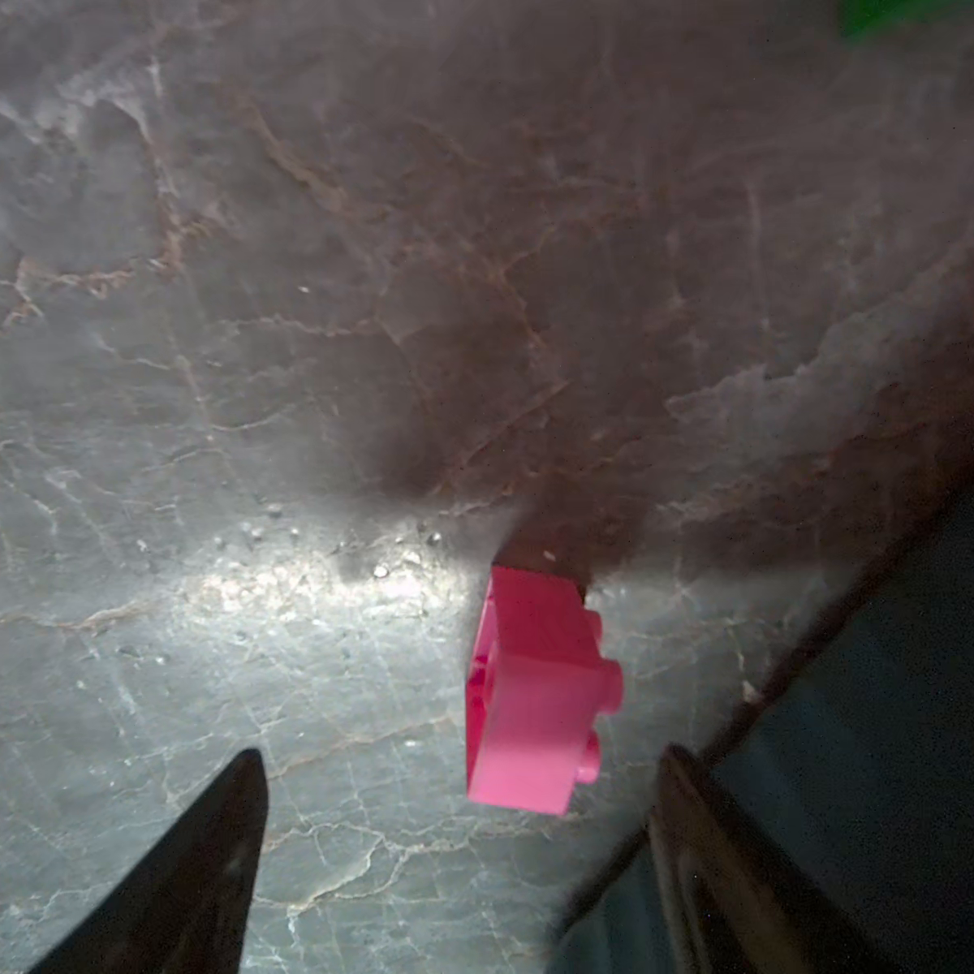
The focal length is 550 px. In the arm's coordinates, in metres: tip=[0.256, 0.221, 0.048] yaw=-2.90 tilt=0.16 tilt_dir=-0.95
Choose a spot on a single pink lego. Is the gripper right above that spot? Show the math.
Single pink lego: at (531, 700)
Where the gripper would land: (456, 645)
Gap right in the picture ≈ 0.015 m
Gap up in the picture ≈ 0.012 m (measured in the arm's xy plane; from this camera angle, the point appears below the landing spot)
Picture right, in the arm's axes = (cos(yaw), sin(yaw)) = (cos(-2.90), sin(-2.90)) = (-0.971, -0.239)
Picture up, in the arm's axes = (-sin(yaw), cos(yaw)) = (0.239, -0.971)
Move = gap right × picture right + gap up × picture up = 0.015 × (-0.971, -0.239) + 0.012 × (0.239, -0.971) = (-0.012, -0.015) m
Goal = tip + move = (0.256, 0.221) + (-0.012, -0.015) = (0.244, 0.206) m
Distance to move = √((-0.012)² + (-0.015)²) = 0.019 m
Lined up (within 0.02 m)? 0.019 < 0.02, so yes
